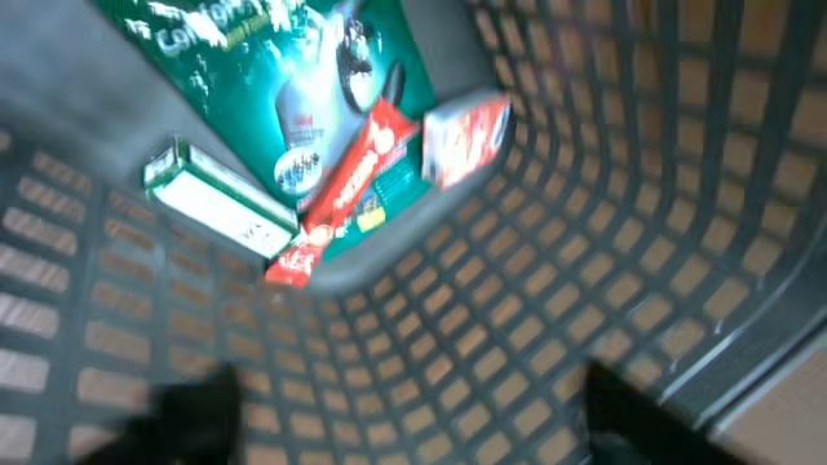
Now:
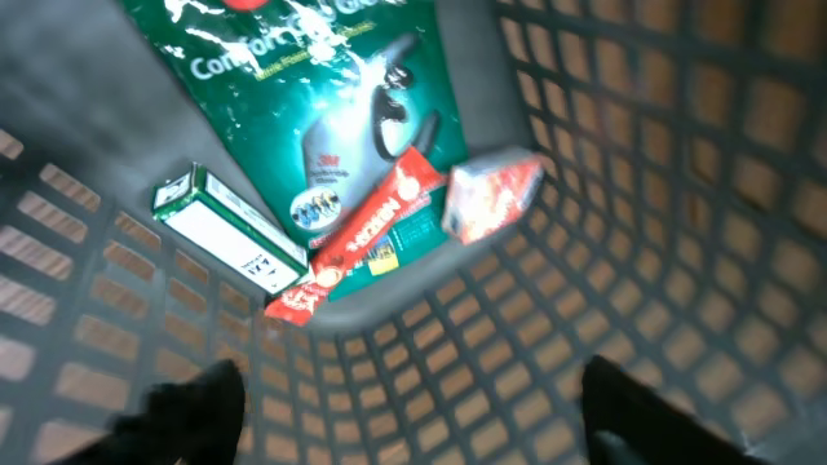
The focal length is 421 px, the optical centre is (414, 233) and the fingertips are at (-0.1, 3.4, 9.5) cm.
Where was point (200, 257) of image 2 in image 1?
[194, 229]
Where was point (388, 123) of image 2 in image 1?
[355, 78]
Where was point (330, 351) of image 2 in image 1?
[333, 309]
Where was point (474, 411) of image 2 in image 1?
[473, 343]
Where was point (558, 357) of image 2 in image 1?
[546, 281]
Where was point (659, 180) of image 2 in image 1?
[617, 95]
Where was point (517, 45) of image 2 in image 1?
out of view
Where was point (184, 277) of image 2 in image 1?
[182, 248]
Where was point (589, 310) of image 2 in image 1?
[569, 234]
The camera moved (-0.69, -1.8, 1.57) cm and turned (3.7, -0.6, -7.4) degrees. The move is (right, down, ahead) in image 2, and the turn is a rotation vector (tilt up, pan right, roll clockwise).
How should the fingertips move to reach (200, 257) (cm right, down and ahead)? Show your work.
Match in image 1: (194, 229)
Lens distortion: small
Corrected for the turn = (194, 229) rotated by (-3.7, 0.6, 7.4) degrees = (200, 228)
Disparity in y = 228 - 257 = -29 px
Pixels from centre = 228 - 233 = -5 px
Depth = (focal length * move down - pixels from centre * move ahead) / disparity = (421 * (-1.8) - (-5) * 1.57) / (-29) = (-757.8 - (-7.85)) / (-29) = -749.95 / (-29) = 25.9 cm
Right of the camera = (x - centre x) * depth / focal length = (200 - 414) * 25.9 / 421 = -13.2 cm
Down from the camera = (y - centre y) * depth / focal length = (257 - 233) * 25.9 / 421 = 1.5 cm
Offset = (right, down, depth) - fingertips = (-13.2, 1.5, 25.9) - (-0.1, 3.4, 9.5) = (-13.1, -1.9, 16.4) cm
Between the fingers? no
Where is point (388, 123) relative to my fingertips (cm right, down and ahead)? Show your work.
Match in image 1: (355, 78)
Lens distortion: small
Corrected for the turn = (355, 78) rotated by (-3.7, 0.6, 7.4) degrees = (379, 102)
Disparity in y = 102 - 123 = -21 px
Pixels from centre = 102 - 233 = -131 px
Depth = (focal length * move down - pixels from centre * move ahead) / disparity = (421 * (-1.8) - (-131) * 1.57) / (-21) = (-757.8 - (-205.67)) / (-21) = -552.13 / (-21) = 26.3 cm
Right of the camera = (x - centre x) * depth / focal length = (388 - 414) * 26.3 / 421 = -1.6 cm
Down from the camera = (y - centre y) * depth / focal length = (123 - 233) * 26.3 / 421 = -6.9 cm
Offset = (right, down, depth) - fingertips = (-1.6, -6.9, 26.3) - (-0.1, 3.4, 9.5) = (-1.5, -10.3, 16.8) cm
Between the fingers? no
